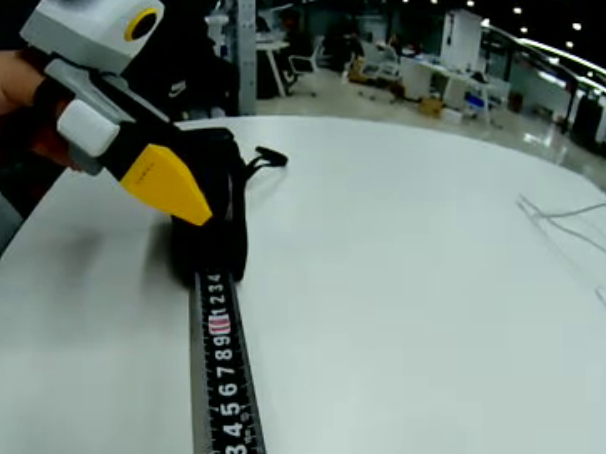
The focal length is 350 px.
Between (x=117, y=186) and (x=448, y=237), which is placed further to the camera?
(x=117, y=186)

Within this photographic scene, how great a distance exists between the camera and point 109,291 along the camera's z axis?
0.201m

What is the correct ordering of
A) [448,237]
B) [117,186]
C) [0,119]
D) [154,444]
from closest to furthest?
[154,444] → [0,119] → [448,237] → [117,186]

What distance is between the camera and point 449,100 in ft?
12.793

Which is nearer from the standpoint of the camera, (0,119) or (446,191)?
(0,119)

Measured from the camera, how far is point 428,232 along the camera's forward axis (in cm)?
28.9

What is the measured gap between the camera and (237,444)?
0.110m

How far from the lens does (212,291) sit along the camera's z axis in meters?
0.189

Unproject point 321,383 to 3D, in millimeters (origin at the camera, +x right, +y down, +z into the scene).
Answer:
(10, 74, 159)

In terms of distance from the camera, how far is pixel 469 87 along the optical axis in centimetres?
385.8

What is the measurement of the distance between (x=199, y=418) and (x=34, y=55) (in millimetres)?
222

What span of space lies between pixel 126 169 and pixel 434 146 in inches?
18.79

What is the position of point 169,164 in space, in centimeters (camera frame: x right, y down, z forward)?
(-6.4, -3.4, 16.6)

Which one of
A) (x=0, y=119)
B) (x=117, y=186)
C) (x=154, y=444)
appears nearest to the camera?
(x=154, y=444)

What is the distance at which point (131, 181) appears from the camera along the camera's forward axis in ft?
0.536

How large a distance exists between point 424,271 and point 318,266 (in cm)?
7.7

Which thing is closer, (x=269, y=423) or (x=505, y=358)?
(x=269, y=423)

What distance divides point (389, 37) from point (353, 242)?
571.2 cm

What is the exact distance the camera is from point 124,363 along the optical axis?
0.154 meters

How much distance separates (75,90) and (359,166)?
31.4cm

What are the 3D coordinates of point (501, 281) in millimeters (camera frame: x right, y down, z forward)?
(154, 31, 241)

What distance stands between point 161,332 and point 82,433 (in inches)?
2.79

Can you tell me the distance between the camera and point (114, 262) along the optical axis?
229mm
